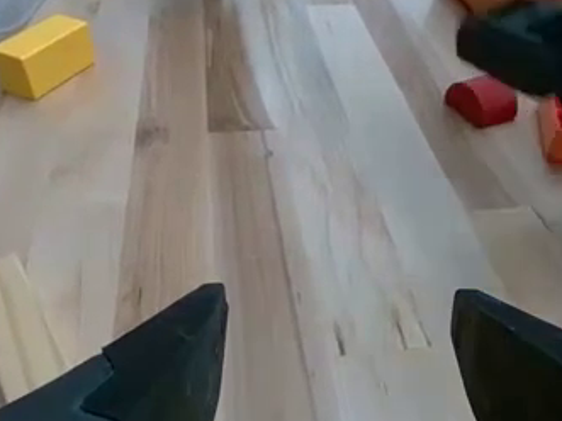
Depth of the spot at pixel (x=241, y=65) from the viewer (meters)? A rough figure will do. About 0.40 m.
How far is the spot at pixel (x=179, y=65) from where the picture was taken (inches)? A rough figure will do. Roughly 16 in from the viewpoint.
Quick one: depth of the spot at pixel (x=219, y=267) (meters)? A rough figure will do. Looks like 0.26 m.
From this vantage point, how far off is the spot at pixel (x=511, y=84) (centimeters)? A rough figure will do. About 22 cm.
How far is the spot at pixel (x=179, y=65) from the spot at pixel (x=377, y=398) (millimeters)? ~279 mm
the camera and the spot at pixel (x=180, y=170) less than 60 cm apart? yes
